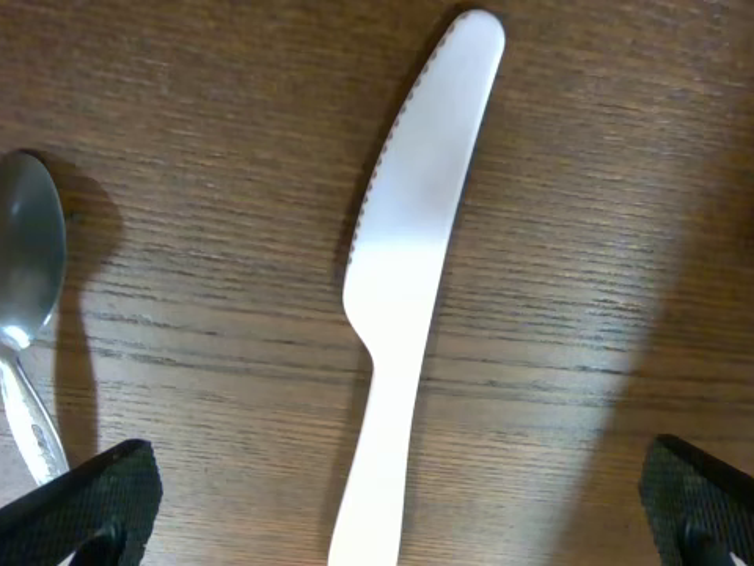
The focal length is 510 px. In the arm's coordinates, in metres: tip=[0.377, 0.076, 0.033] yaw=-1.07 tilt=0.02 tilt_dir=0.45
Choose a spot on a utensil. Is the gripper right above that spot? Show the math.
Utensil: at (418, 178)
Spot straight below the gripper: (400, 347)
Gap right in the image ≈ 0.004 m
Gap up in the image ≈ 0.045 m
Image right, in the arm's axes = (cos(yaw), sin(yaw)) = (cos(-1.07), sin(-1.07)) = (0.480, -0.877)
Image up, in the arm's axes = (-sin(yaw), cos(yaw)) = (0.877, 0.480)
Move = gap right × image right + gap up × image up = 0.004 × (0.480, -0.877) + 0.045 × (0.877, 0.480) = (0.041, 0.018) m
New position = tip + move = (0.377, 0.076) + (0.041, 0.018) = (0.418, 0.094) m
Distance to move = √(0.041² + 0.018²) = 0.045 m
Lined up (within 0.02 m)? 0.045 ≥ 0.02, so no
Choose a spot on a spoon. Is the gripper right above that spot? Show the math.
Spoon: at (5, 258)
Spot straight below the gripper: (400, 347)
Gap right in the image ≈ -0.084 m
Gap up in the image ≈ 0.029 m
Image right, in the arm's axes = (cos(yaw), sin(yaw)) = (cos(-1.07), sin(-1.07)) = (0.480, -0.877)
Image up, in the arm's axes = (-sin(yaw), cos(yaw)) = (0.877, 0.480)
Move = gap right × image right + gap up × image up = -0.084 × (0.480, -0.877) + 0.029 × (0.877, 0.480) = (-0.015, 0.088) m
New position = tip + move = (0.377, 0.076) + (-0.015, 0.088) = (0.362, 0.164) m
Distance to move = √((-0.015)² + 0.088²) = 0.089 m
Lined up (within 0.02 m)? 0.089 ≥ 0.02, so no
